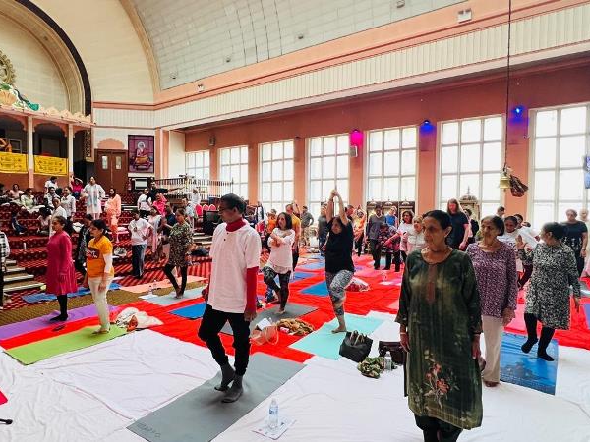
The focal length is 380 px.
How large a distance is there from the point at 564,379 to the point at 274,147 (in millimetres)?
14753

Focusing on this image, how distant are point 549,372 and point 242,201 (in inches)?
140

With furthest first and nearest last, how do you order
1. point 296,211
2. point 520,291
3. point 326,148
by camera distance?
point 326,148, point 296,211, point 520,291

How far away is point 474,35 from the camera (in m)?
10.9

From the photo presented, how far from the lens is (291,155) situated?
16.9 m

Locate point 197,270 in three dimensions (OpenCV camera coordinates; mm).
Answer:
(-2608, 1311, 9749)

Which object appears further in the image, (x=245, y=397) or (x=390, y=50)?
(x=390, y=50)

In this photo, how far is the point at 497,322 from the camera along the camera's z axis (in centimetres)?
355

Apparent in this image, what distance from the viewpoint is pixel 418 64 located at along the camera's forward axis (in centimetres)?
1170

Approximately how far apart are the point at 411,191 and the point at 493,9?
5.93 meters

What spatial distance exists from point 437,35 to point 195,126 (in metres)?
12.2

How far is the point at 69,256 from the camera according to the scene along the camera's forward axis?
5.12 metres

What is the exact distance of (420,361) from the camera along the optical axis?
2.26 metres

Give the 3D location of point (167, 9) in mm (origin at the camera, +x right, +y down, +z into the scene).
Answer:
(-6005, -9949, 17167)

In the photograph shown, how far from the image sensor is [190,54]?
1770 cm

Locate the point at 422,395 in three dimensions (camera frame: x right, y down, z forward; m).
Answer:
(0.73, 1.01, 2.24)

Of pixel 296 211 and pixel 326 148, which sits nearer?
pixel 296 211

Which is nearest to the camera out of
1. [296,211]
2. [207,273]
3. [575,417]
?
[575,417]

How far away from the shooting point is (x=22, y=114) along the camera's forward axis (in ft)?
50.9

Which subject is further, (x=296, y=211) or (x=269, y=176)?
(x=269, y=176)

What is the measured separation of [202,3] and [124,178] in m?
9.41

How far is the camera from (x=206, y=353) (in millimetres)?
4260

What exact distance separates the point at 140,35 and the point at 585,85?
18.9 m
